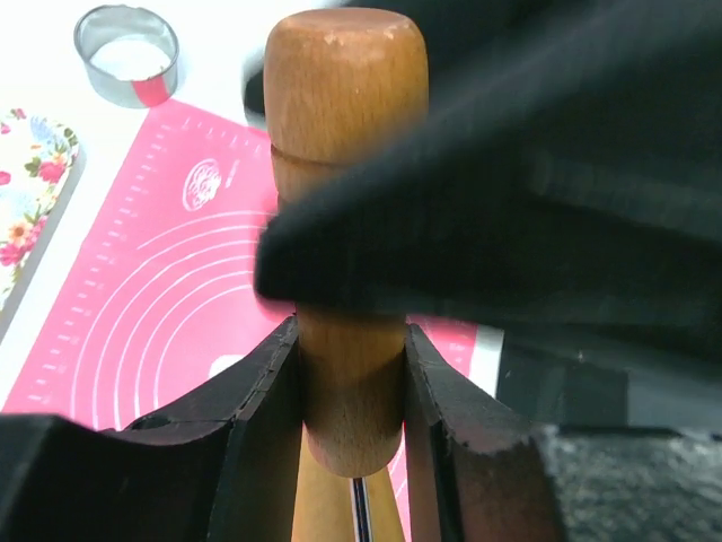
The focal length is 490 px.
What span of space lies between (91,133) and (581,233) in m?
0.382

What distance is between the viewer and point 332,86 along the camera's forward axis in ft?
0.237

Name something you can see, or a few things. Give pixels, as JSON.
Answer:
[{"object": "metal ring cutter", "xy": [126, 46]}]

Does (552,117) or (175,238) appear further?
(175,238)

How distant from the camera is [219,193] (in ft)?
1.231

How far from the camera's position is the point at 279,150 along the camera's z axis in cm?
8.6

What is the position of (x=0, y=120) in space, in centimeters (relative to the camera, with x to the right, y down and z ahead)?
(-24.7, -10.3, 33.7)

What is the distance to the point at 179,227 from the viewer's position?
1.171ft

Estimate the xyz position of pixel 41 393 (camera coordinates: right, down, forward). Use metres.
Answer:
(-0.194, 0.074, 0.297)

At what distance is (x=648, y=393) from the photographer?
436mm

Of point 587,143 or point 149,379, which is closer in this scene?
point 587,143

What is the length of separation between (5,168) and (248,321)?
0.192 meters

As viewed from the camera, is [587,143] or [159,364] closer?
[587,143]

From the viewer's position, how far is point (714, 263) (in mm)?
70

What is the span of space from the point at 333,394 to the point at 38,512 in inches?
3.13

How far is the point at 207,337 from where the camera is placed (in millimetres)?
337

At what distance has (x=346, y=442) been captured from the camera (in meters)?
0.110

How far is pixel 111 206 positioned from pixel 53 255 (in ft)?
0.164
